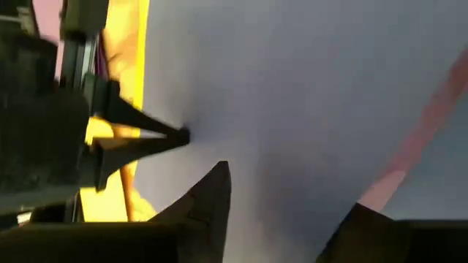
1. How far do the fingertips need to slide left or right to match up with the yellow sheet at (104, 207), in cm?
22.0 to the left
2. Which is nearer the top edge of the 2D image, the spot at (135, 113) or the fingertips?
the spot at (135, 113)
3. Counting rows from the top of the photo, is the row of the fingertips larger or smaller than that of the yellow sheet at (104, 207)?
smaller
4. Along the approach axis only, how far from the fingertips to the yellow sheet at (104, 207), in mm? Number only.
220
